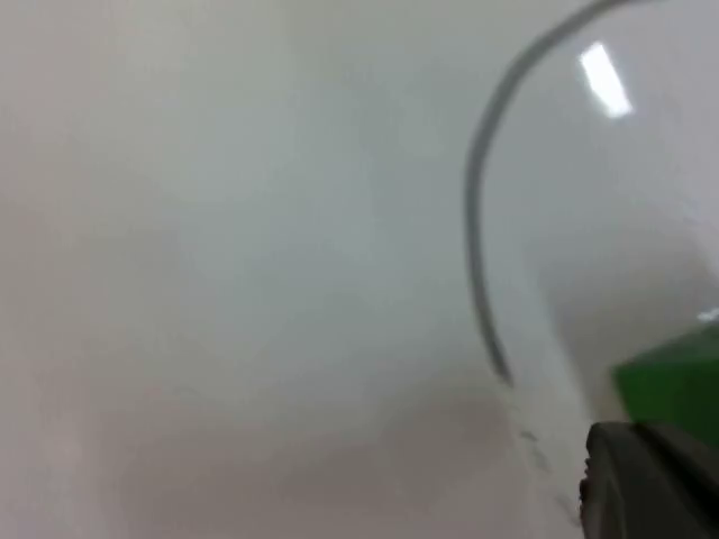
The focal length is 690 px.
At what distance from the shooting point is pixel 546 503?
0.158 metres

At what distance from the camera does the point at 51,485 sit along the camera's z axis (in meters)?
0.125

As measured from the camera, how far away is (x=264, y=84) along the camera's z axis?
15.4 cm

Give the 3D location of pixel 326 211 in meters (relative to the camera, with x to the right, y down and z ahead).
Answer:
(-0.008, -0.016, 0.154)

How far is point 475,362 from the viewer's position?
159 mm

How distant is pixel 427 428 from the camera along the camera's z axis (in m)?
0.152

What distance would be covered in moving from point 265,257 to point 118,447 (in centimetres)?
4.7

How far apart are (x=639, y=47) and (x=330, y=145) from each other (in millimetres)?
100

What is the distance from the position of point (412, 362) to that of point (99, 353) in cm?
6.5

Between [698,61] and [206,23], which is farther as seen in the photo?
[698,61]

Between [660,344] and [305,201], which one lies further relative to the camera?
[660,344]

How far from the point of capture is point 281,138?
0.153 metres

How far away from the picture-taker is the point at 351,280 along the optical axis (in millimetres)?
152

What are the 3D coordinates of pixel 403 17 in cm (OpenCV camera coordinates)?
(1.0, -6.5, 17.0)

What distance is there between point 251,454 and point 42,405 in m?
0.040

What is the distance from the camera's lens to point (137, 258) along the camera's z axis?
0.138 m

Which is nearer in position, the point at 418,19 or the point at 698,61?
the point at 418,19

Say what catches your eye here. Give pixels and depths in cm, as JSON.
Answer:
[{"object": "green cube", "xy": [674, 382], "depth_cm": 14.8}]
